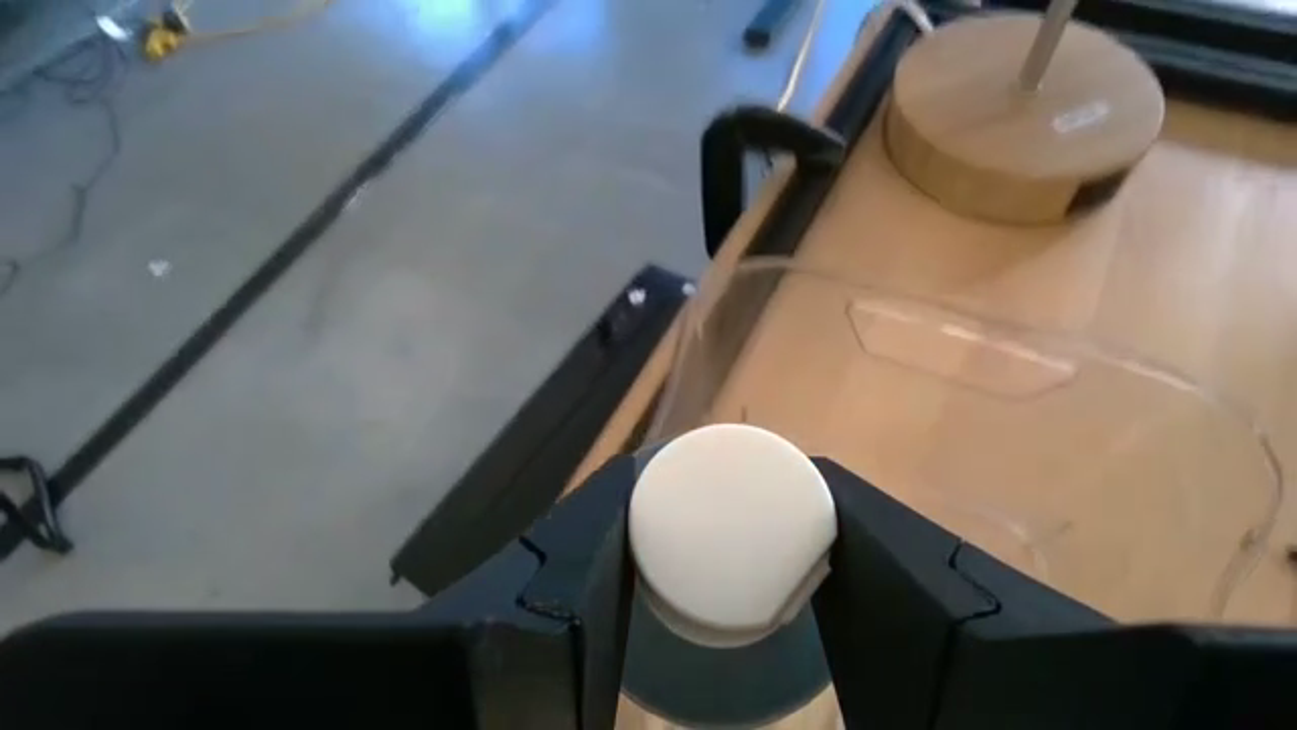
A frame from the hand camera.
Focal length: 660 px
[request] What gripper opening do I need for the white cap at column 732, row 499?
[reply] 2.7 cm
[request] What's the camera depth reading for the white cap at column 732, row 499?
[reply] 8.5 cm
